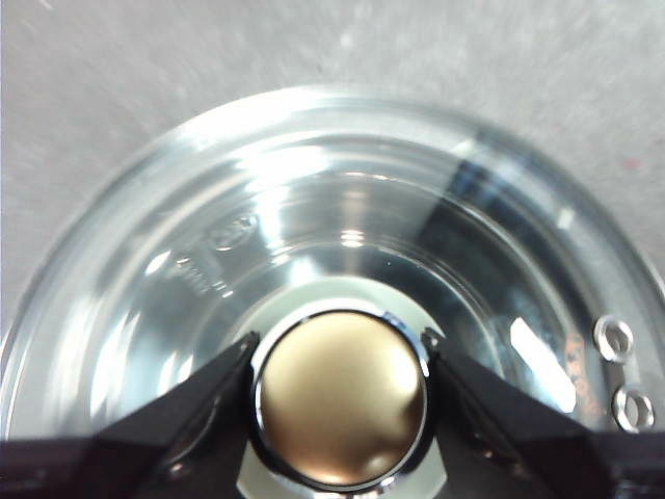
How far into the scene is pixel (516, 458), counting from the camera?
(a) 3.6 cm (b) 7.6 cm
b
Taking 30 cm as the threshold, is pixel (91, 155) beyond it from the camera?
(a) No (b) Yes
b
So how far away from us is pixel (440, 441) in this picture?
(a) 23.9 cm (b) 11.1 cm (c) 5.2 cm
b
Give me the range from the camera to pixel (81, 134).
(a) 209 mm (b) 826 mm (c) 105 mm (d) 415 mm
d
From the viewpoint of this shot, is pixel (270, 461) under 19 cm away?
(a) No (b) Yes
b
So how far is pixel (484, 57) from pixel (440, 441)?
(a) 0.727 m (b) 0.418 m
b
